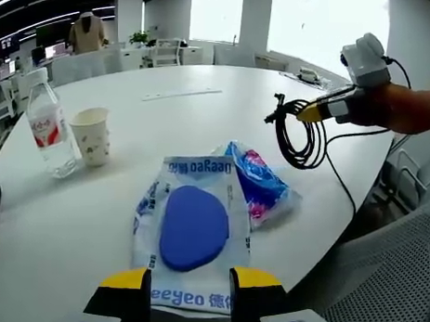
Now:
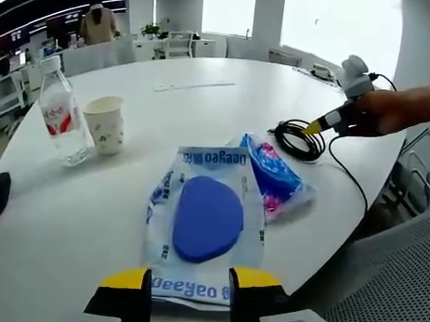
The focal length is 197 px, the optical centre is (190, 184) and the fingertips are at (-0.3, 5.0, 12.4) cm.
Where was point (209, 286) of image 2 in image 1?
[196, 294]
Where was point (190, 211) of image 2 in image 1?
[176, 220]
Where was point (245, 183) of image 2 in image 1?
[231, 191]
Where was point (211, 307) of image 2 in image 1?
[198, 314]
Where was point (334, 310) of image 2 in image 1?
[325, 315]
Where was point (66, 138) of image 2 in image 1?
[54, 150]
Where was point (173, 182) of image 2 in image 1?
[158, 192]
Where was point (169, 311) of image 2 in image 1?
[157, 319]
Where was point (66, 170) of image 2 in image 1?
[55, 182]
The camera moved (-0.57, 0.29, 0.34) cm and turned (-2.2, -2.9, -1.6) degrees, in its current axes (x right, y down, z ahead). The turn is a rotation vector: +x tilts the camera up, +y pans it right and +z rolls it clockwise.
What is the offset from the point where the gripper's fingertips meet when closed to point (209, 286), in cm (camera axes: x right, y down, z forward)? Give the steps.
In image 1: (196, 294)
Lens distortion: too large to triangulate
Estimated depth ≈ 15.2 cm
Right of the camera ≈ 1.6 cm
Down from the camera ≈ 8.8 cm
Offset = (right, down, depth) - fingertips = (1.6, 8.8, 15.2) - (-0.3, 5.0, 12.4) = (1.9, 3.8, 2.8) cm
Between the fingers? no
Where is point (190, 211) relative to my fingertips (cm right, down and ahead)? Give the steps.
In image 1: (176, 220)
Lens distortion: small
Corrected for the turn = (176, 220) rotated by (2.2, 2.9, 1.6) degrees = (185, 212)
Parallax in x = 185 - 190 = -5 px, too small to triangulate
Estimated depth ≈ 21.3 cm
Right of the camera = (x - centre x) · depth / focal length = (190 - 190) · 21.3 / 197 = 0.0 cm
Down from the camera = (y - centre y) · depth / focal length = (211 - 184) · 21.3 / 197 = 2.9 cm
Offset = (right, down, depth) - fingertips = (0.0, 2.9, 21.3) - (-0.3, 5.0, 12.4) = (0.3, -2.1, 8.9) cm
Between the fingers? no
